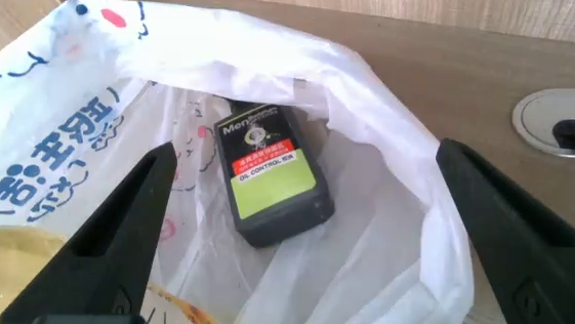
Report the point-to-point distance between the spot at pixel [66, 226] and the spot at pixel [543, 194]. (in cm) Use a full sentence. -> The direct distance between the spot at pixel [66, 226] and the spot at pixel [543, 194] works out to 31.2 cm.
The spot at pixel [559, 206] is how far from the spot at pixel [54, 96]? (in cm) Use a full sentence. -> The estimated distance from the spot at pixel [559, 206] to the spot at pixel [54, 96] is 29.0 cm.
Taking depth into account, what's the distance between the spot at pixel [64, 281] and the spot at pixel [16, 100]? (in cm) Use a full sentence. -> Taking depth into account, the spot at pixel [64, 281] and the spot at pixel [16, 100] are 15.4 cm apart.
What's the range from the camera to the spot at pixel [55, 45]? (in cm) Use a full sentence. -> Looking through the camera, the spot at pixel [55, 45] is about 17.2 cm away.
